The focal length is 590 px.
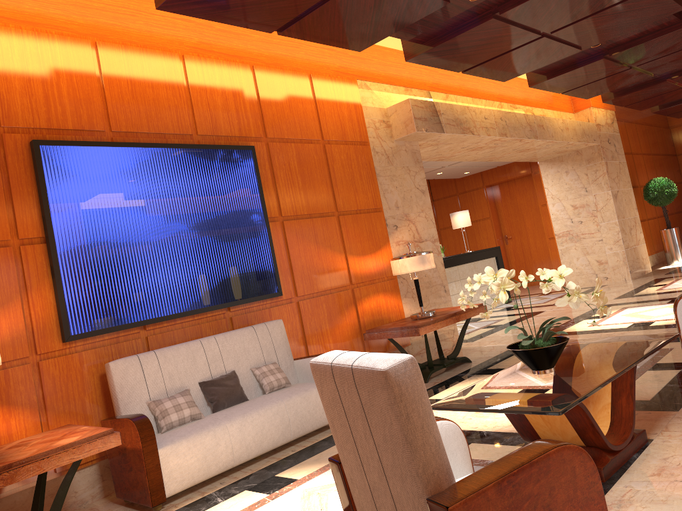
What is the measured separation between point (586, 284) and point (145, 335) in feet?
32.5

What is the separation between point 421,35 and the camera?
5833 millimetres

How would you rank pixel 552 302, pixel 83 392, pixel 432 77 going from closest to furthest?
1. pixel 83 392
2. pixel 432 77
3. pixel 552 302

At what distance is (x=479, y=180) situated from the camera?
15.0 m

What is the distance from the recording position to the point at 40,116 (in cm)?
431

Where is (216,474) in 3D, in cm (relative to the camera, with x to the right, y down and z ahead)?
(-84, 163, 397)

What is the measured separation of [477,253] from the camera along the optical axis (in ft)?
36.7

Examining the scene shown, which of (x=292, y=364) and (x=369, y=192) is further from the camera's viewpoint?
(x=369, y=192)

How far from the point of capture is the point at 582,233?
1202 cm

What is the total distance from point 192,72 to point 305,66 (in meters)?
1.52

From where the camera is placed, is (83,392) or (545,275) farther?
(83,392)

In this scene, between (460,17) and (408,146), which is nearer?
(460,17)

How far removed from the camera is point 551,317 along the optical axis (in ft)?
28.4

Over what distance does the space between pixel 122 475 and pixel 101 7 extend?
362 cm

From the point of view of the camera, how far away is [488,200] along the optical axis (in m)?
14.9

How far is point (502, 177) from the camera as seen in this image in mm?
14553

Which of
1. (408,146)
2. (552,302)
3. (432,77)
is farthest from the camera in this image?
(552,302)

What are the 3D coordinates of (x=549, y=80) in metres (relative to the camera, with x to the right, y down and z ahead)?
(2.87, -2.10, 8.14)

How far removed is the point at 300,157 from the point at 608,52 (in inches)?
172

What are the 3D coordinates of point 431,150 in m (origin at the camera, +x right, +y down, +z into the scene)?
(1.32, -1.19, 8.60)

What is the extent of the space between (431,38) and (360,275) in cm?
257

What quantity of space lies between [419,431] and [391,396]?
13 centimetres

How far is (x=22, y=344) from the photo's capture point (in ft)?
12.9
